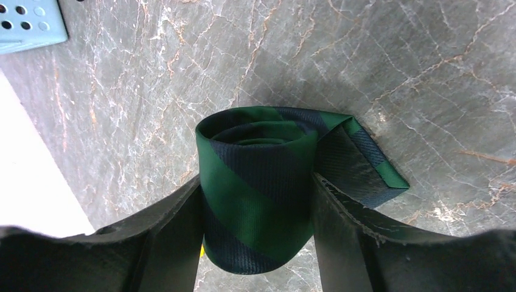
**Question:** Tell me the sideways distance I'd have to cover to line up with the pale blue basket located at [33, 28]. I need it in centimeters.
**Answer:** 24.5 cm to the left.

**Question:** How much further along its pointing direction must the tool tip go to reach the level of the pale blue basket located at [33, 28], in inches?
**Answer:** 7.9 in.

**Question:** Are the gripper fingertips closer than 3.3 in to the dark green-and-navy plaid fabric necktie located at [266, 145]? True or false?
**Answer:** True.

